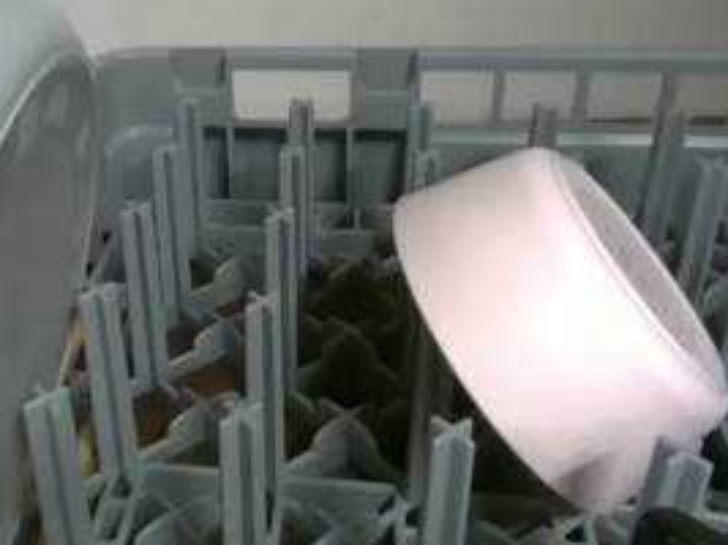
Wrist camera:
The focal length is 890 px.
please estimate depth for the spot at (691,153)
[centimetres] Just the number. 45.2
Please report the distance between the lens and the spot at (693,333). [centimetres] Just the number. 29.1
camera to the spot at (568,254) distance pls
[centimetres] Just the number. 26.6
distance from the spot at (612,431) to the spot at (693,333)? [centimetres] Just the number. 5.1
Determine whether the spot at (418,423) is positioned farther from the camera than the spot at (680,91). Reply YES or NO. NO
